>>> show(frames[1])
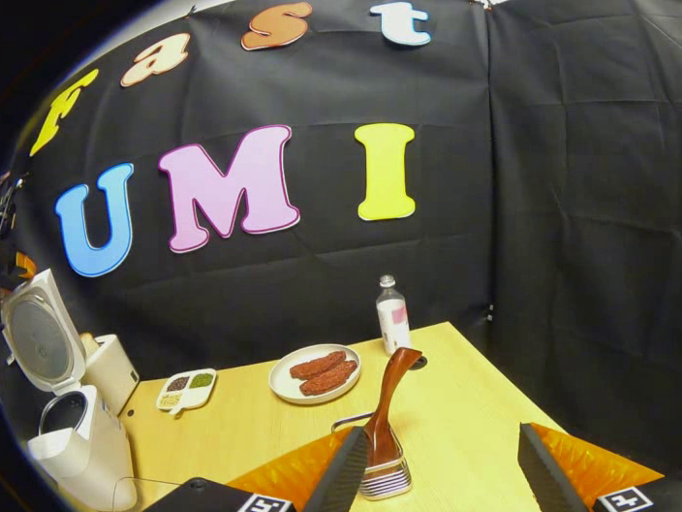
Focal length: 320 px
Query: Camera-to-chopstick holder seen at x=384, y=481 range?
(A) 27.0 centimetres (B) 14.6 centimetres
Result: (A) 27.0 centimetres
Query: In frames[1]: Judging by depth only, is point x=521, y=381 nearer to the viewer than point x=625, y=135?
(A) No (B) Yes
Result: (A) No
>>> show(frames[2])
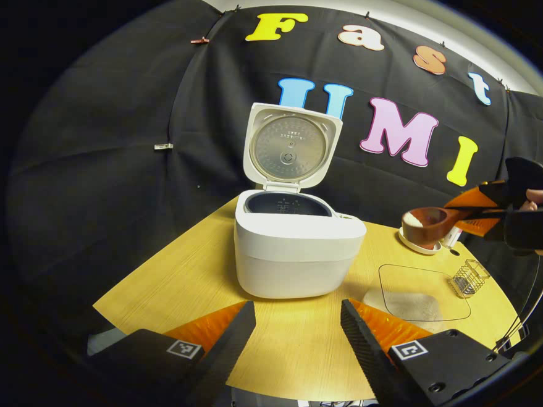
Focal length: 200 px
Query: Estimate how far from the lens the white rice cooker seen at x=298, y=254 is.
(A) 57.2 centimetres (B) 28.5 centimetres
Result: (B) 28.5 centimetres
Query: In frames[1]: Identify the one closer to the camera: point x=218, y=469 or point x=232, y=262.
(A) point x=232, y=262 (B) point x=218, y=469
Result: (B) point x=218, y=469
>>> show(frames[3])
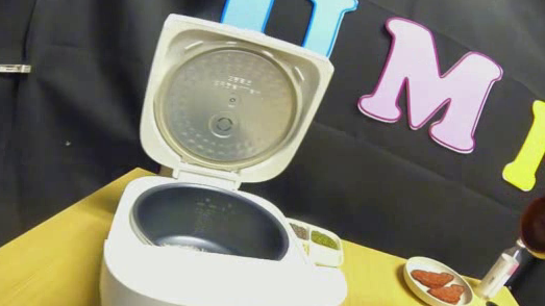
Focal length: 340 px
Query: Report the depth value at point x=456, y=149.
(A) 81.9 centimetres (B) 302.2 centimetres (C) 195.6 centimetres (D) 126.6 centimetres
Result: (A) 81.9 centimetres
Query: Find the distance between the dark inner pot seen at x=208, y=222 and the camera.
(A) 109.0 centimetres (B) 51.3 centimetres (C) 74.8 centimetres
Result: (B) 51.3 centimetres
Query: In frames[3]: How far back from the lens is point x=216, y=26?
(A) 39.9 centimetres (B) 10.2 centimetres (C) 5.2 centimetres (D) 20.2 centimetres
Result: (A) 39.9 centimetres
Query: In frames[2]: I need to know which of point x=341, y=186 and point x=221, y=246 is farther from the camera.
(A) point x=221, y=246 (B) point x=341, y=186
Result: (B) point x=341, y=186
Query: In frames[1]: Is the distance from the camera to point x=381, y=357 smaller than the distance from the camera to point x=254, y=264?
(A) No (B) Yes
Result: (B) Yes
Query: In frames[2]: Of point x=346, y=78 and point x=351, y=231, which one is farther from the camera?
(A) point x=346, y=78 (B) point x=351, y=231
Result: (A) point x=346, y=78
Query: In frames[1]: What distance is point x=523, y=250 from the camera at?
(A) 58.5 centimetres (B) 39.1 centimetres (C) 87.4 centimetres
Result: (C) 87.4 centimetres
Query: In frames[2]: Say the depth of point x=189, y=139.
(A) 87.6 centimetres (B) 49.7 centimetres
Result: (A) 87.6 centimetres
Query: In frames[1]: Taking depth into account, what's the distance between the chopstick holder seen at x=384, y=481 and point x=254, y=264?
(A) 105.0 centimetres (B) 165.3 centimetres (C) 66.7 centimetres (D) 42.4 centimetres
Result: (C) 66.7 centimetres
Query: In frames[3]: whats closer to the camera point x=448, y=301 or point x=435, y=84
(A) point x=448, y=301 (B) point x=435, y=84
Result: (A) point x=448, y=301
